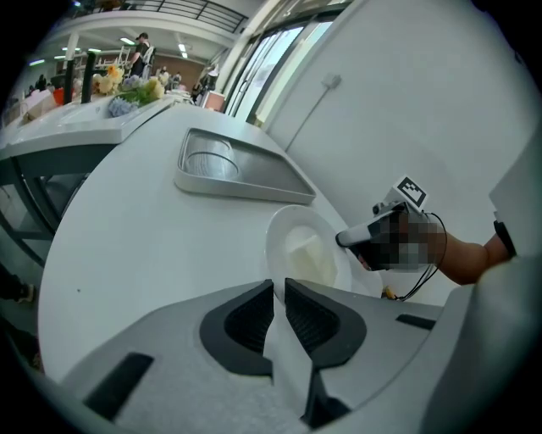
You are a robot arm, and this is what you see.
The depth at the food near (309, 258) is 0.152 m.
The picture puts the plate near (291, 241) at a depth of 0.155 m.
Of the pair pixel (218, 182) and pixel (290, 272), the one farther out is pixel (218, 182).
